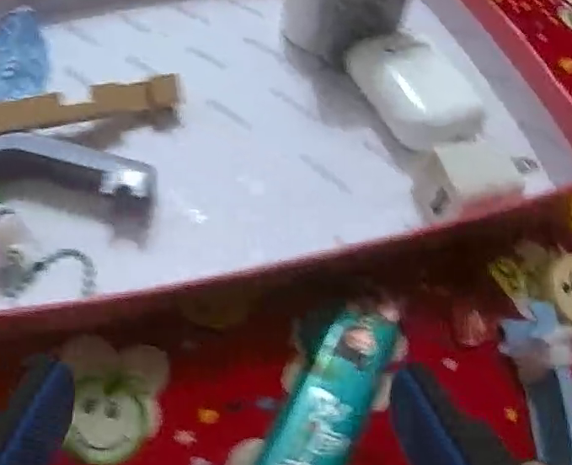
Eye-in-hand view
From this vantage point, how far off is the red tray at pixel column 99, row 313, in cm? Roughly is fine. I'd estimate 13 cm.
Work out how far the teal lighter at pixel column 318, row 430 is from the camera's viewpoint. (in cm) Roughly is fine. The teal lighter at pixel column 318, row 430 sits about 13 cm away.
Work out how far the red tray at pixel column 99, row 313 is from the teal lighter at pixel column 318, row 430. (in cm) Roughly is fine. Around 7 cm, point to point.
